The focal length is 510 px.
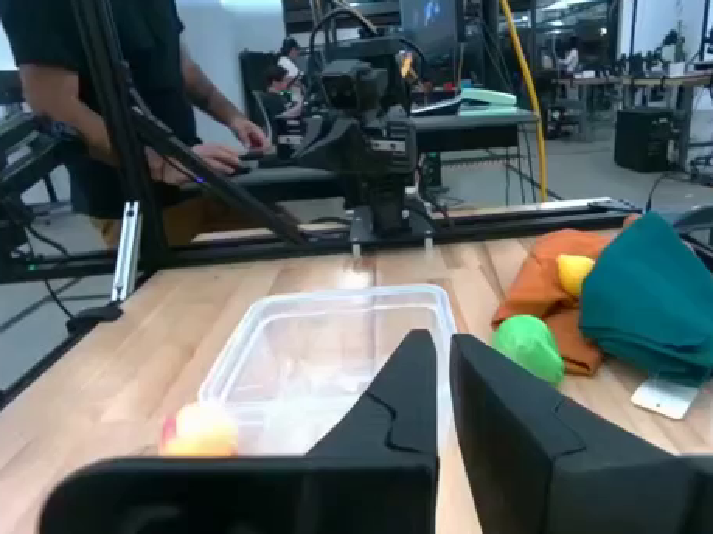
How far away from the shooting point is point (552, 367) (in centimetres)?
38.7

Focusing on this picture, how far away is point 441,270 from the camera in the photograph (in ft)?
2.140

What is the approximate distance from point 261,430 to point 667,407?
0.976ft

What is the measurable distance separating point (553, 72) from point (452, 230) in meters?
5.018

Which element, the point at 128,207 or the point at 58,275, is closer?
the point at 128,207

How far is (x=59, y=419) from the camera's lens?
43.5 cm

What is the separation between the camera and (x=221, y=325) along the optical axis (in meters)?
0.572

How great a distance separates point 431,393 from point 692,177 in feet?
17.417

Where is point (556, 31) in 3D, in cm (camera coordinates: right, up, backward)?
(197.5, 231.5, -484.0)

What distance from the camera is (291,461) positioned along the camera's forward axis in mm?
36

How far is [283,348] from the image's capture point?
1.504 feet

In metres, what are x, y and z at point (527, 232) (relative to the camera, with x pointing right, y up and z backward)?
(0.260, 0.053, -0.752)

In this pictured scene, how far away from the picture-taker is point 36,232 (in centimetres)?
83.3

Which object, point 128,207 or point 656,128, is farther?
point 656,128

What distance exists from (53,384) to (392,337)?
32.5 cm

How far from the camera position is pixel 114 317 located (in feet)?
2.036

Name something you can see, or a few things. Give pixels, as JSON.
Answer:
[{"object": "person", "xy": [163, 59]}]

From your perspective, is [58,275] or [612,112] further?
[612,112]
